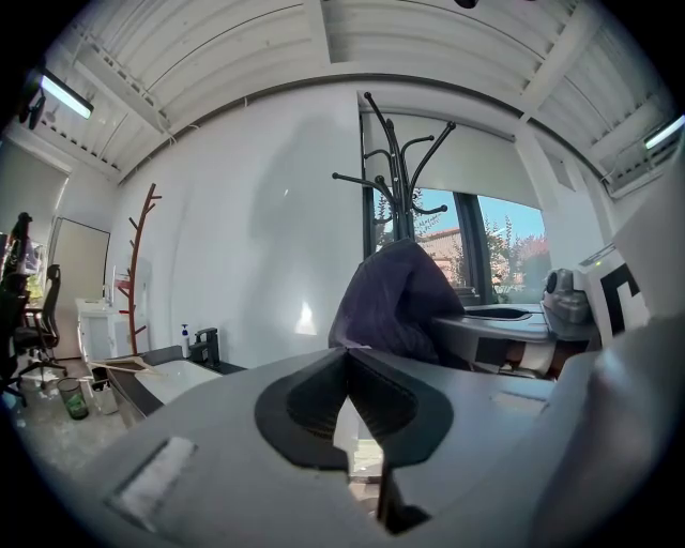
stand (x, y)	column 398, row 183
camera-to-surface at column 422, row 167 distance (inches)	14
